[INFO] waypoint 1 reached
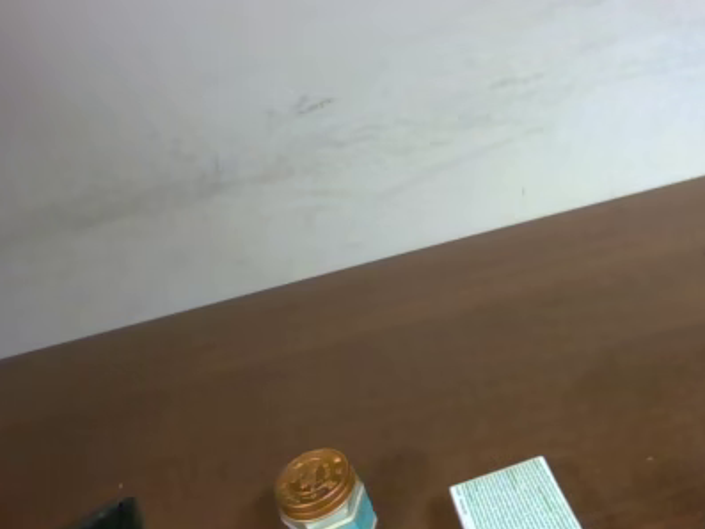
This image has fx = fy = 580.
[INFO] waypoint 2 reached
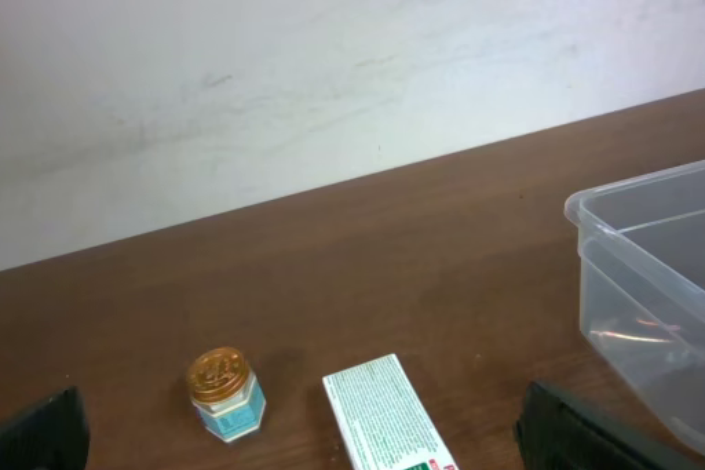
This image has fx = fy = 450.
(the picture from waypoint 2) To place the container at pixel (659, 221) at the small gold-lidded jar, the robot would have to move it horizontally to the left in the image.
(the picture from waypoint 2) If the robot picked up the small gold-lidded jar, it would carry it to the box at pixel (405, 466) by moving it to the right in the frame.
